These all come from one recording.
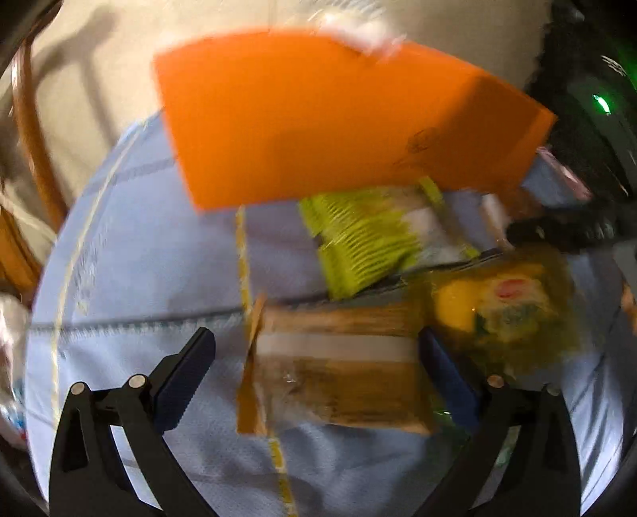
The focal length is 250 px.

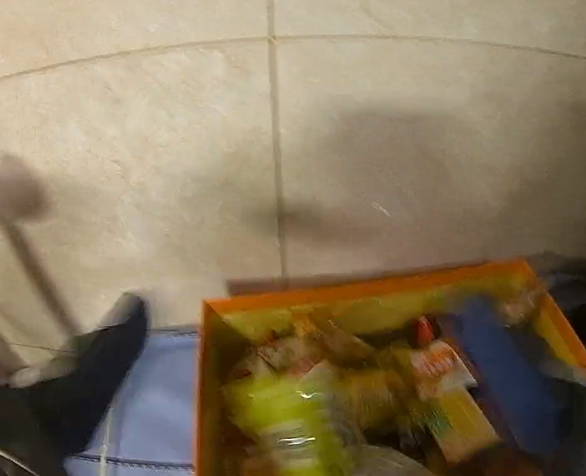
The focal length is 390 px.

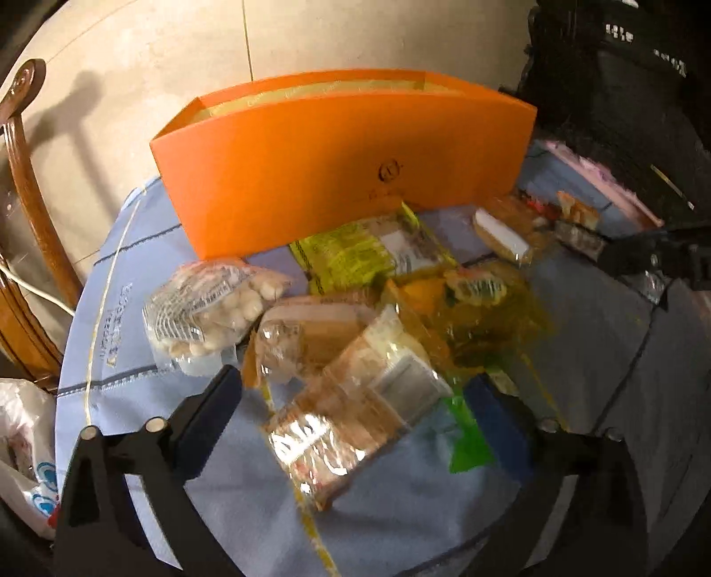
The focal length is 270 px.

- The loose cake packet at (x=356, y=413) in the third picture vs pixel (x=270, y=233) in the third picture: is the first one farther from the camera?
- no
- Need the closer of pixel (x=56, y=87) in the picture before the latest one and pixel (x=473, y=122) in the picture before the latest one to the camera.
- Pixel (x=56, y=87) in the picture before the latest one sits closer.
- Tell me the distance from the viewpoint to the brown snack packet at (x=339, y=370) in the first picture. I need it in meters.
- Approximately 0.089 m.
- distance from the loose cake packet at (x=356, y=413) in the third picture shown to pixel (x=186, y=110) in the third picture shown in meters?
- The distance is about 0.293 m.
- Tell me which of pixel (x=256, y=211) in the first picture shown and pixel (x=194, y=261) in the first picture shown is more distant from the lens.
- Pixel (x=256, y=211) in the first picture shown is further.
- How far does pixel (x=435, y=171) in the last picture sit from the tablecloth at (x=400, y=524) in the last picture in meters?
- It's about 0.245 m.
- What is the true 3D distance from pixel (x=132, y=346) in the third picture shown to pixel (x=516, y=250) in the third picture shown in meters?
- Looks like 0.303 m.
